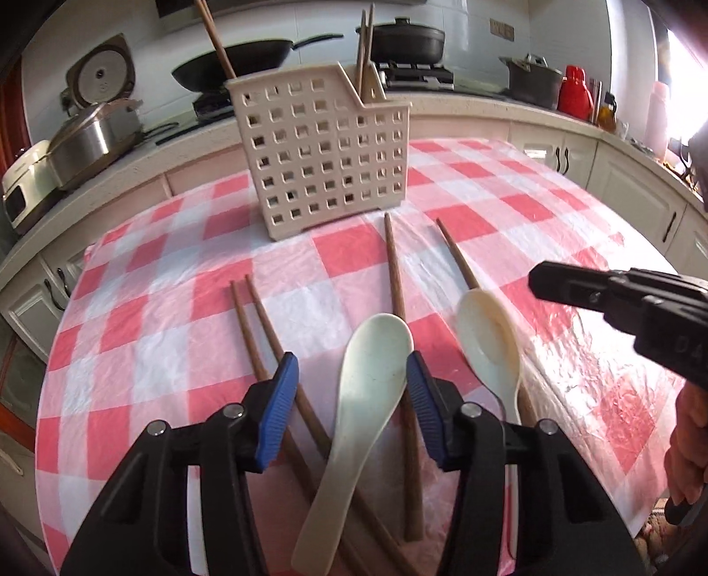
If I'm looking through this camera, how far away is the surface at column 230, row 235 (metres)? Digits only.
0.262
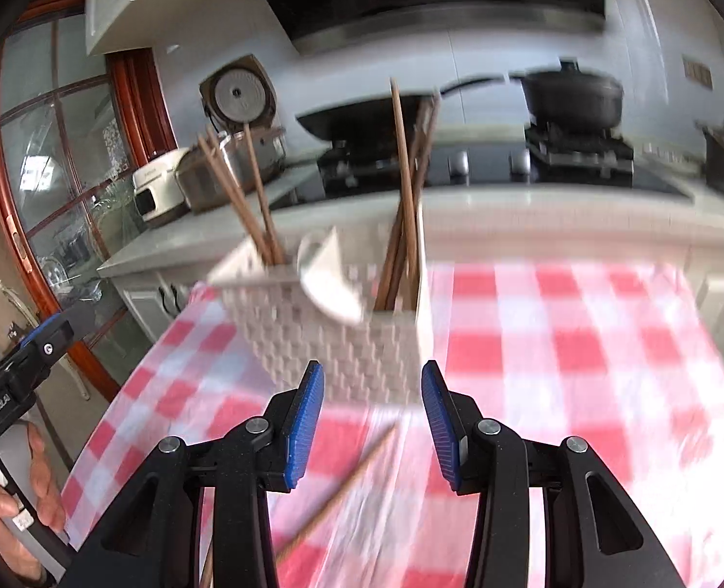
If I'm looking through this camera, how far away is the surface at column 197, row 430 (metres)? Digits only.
0.268
